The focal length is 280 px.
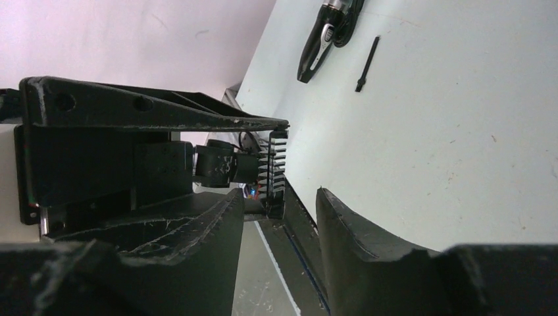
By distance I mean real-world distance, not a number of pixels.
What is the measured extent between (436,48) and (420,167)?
0.141 metres

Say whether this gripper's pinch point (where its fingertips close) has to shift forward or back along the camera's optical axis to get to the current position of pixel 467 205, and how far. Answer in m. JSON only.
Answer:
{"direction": "forward", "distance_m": 0.134}

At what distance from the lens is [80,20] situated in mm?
584

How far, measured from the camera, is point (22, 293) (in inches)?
1.22

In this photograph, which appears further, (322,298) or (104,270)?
(322,298)

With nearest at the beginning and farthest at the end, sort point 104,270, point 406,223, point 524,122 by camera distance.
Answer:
point 104,270 → point 524,122 → point 406,223

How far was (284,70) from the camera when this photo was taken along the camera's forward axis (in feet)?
1.901

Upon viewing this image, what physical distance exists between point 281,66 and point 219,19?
9.16 inches

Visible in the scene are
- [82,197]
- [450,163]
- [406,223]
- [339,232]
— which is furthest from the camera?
[406,223]

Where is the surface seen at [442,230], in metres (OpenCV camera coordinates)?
(0.172, 0.076, 0.299)

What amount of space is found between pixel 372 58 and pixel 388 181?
6.98 inches

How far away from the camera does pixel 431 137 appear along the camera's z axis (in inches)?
12.65

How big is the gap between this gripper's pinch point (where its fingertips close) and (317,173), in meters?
0.322

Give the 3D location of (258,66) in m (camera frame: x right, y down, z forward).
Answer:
(-0.055, -0.221, 0.673)

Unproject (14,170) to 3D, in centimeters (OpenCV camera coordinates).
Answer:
(-12.5, 0.5, 13.1)

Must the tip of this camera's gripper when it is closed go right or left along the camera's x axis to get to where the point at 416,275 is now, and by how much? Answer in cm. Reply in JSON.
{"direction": "right", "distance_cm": 2.2}

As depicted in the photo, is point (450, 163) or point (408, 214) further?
point (408, 214)

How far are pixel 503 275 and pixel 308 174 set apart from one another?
0.453 m

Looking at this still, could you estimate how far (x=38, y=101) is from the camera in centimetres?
11.8

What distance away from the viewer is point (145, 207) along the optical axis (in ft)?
0.578

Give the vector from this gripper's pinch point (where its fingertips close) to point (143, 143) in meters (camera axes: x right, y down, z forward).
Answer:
(-0.084, -0.027, 0.024)

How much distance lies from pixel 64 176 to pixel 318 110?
39.4 cm

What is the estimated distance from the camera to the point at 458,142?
297mm

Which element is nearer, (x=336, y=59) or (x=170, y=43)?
(x=336, y=59)

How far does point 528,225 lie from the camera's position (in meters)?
0.243

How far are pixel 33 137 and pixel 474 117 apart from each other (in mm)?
350

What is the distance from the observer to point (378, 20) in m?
0.401
